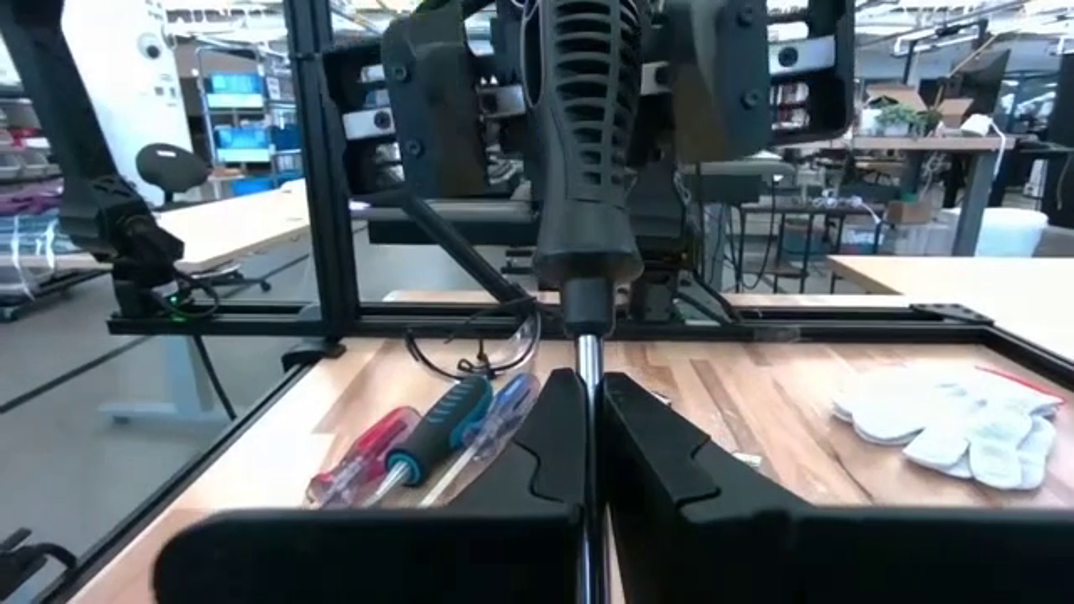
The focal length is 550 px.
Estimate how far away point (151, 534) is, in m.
0.323
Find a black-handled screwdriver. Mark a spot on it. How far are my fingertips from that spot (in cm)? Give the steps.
Where the fingertips would meet: pixel (596, 396), depth ~ 10.9 cm
Black-handled screwdriver: pixel (453, 418), depth ~ 39.9 cm
Ahead = object depth - fingertip depth = 39.9 - 10.9 = 29.0 cm
Right of the fingertips ~ -7.6 cm
Down from the fingertips ~ 6.6 cm
Total distance = sqrt(ahead**2 + right**2 + down**2) = sqrt(29.0**2 + (-7.6)**2 + 6.6**2) = 30.7 cm
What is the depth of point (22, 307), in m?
3.172
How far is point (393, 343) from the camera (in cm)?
61.2
